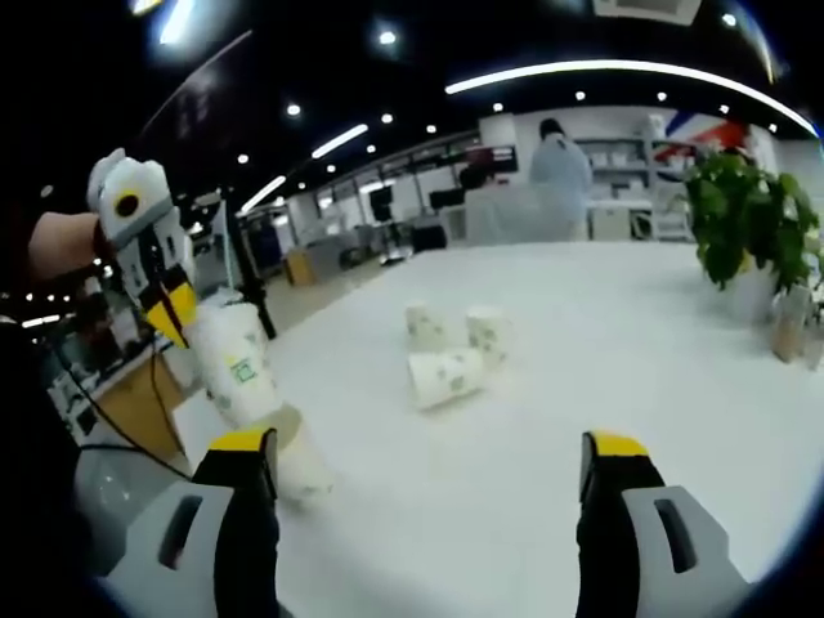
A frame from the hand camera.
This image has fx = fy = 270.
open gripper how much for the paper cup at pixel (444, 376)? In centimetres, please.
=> Around 5.5 centimetres.
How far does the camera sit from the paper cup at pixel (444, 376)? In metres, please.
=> Around 0.292 metres.
